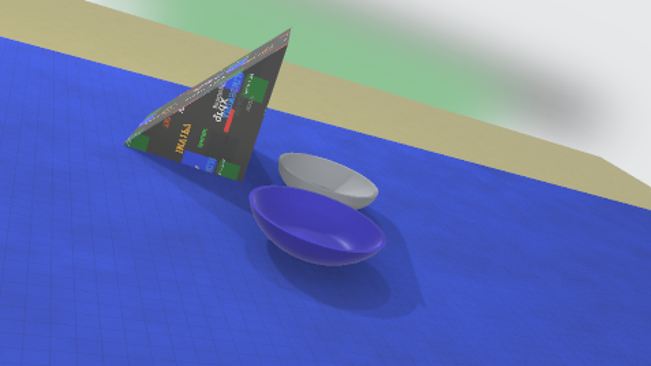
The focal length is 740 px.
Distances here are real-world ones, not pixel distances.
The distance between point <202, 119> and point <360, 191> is 143 mm.
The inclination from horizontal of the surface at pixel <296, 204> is 51 deg.
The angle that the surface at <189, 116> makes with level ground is 90 deg.
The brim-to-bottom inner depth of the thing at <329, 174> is 19 mm.
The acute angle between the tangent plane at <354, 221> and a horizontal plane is 55 deg.
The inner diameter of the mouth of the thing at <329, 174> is 78 mm.
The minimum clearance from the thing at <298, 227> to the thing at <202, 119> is 55 mm.
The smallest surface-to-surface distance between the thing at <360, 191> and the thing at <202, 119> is 21 mm.
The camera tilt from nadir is 73 deg.
